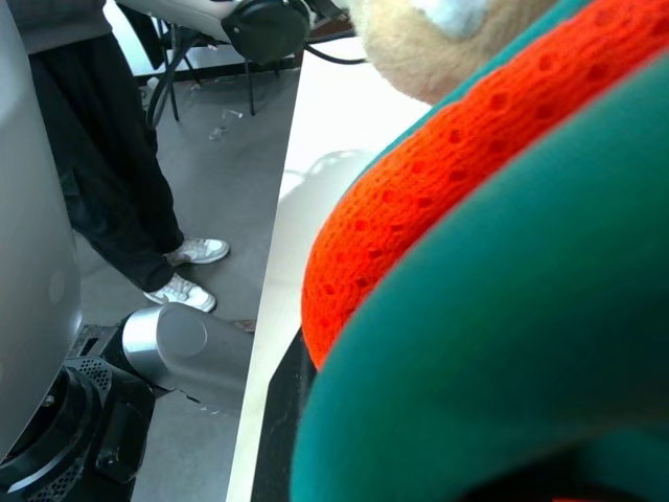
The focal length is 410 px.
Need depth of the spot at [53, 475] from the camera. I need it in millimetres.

284 mm

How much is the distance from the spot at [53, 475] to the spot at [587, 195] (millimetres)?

362 mm

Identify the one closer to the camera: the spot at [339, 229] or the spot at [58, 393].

the spot at [339, 229]

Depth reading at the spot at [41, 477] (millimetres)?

279 mm

